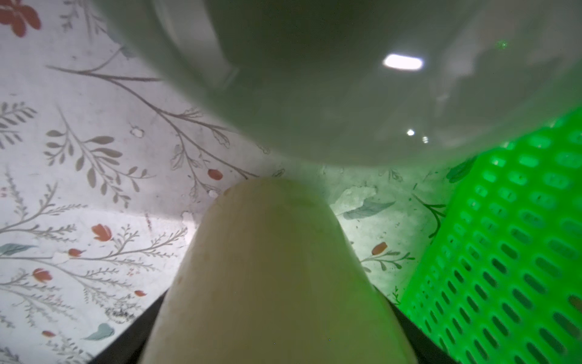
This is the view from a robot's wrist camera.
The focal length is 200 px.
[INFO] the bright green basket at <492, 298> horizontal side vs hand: Right.
